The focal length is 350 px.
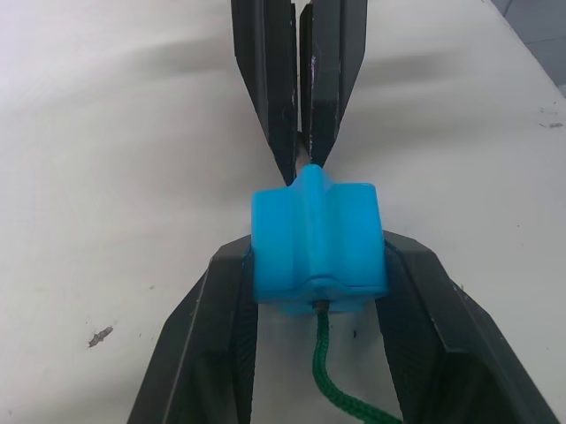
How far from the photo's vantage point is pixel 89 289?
0.104 m

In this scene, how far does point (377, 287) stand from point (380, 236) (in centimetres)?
1.2

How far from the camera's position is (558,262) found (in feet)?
0.322

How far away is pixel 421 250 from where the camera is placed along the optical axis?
0.245ft

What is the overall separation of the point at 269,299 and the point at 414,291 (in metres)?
0.030

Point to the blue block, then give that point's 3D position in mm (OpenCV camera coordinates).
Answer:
(315, 246), at (7, 7, 75)

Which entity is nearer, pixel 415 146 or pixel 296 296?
pixel 296 296

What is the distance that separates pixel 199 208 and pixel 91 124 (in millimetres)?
61

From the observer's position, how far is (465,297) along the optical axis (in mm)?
65

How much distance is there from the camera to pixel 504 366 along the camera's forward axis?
5.6 cm

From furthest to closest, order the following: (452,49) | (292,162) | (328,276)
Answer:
(452,49)
(292,162)
(328,276)

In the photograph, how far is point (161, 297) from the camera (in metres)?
0.102

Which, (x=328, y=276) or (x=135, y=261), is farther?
(x=135, y=261)

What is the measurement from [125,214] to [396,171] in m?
0.091

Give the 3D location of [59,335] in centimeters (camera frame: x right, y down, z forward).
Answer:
(-6.4, 3.6, 9.9)

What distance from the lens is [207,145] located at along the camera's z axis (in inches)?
4.84

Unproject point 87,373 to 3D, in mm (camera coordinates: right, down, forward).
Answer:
(-53, 44, 94)

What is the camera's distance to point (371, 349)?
0.293 ft
